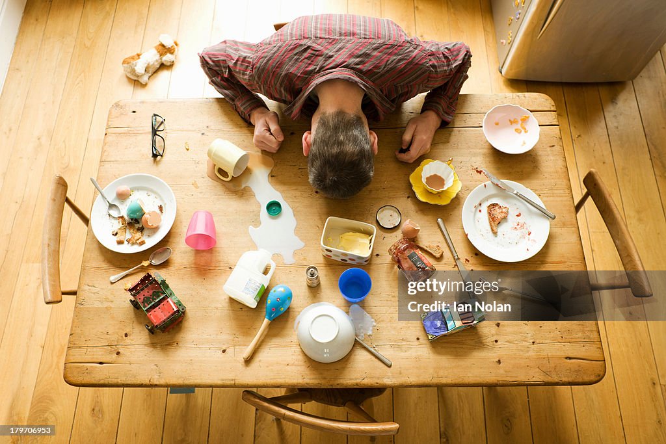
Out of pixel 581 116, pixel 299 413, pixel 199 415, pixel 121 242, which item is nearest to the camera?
pixel 299 413

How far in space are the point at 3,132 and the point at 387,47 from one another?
2079 mm

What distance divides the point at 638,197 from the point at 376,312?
5.49ft

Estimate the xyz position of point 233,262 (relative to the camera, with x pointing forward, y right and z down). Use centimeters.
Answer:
(125, -29, 12)

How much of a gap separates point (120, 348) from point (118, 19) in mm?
2103

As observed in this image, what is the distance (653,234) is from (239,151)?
1939 mm

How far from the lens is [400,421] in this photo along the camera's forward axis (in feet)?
5.73

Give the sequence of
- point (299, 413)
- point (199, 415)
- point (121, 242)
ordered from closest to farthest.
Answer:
1. point (299, 413)
2. point (121, 242)
3. point (199, 415)

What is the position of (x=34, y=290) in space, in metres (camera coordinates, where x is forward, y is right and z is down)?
(1.95, -1.35, 0.31)

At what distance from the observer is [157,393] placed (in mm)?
1782

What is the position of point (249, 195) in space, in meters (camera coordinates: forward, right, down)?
(1.33, -0.26, -0.08)

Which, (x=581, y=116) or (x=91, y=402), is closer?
(x=91, y=402)

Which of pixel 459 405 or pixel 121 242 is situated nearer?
pixel 121 242

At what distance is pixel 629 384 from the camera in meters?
1.80

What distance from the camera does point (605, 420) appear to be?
1.76m

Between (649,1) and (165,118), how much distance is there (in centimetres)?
203

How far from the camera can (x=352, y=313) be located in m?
1.18

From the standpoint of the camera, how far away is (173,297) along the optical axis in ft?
3.85

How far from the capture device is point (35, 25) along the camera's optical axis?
245 centimetres

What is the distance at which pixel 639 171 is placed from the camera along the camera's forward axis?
2.12m

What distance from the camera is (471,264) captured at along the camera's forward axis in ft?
4.04

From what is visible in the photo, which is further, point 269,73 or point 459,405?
point 459,405

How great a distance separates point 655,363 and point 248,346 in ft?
5.75
